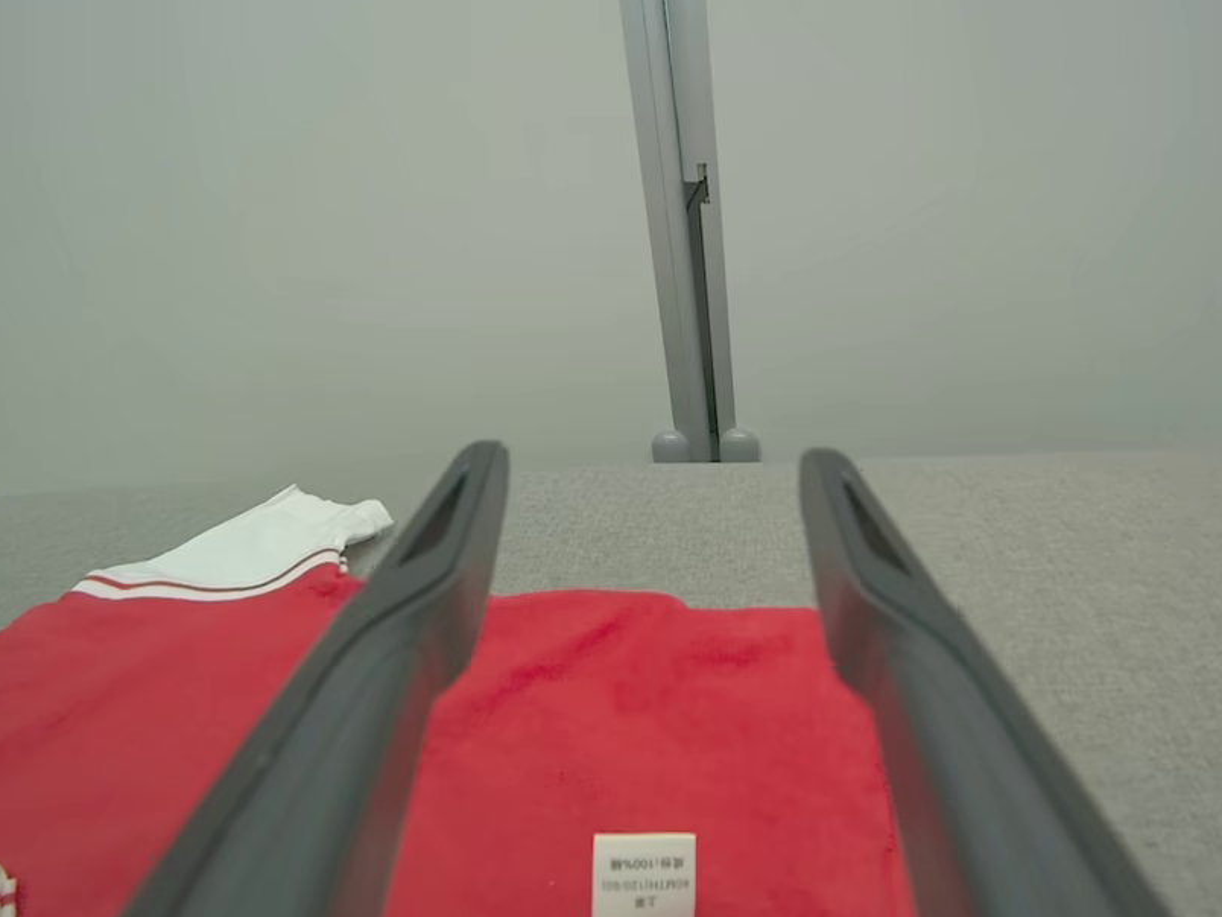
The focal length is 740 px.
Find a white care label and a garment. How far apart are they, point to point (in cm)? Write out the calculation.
White care label: pixel (642, 863), depth ≈ 18.0 cm
Garment: pixel (642, 713), depth ≈ 26.3 cm
Difference across the image ≈ 0.5 cm
Depth difference = 26.3 − 18.0 = 8.3 cm
Straight-line distance = √(difference across the image² + depth difference²) = √(0.5² + 8.3²) = 8.3 cm
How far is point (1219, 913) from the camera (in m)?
0.188
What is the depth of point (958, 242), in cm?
62.6
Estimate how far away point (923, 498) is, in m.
0.391
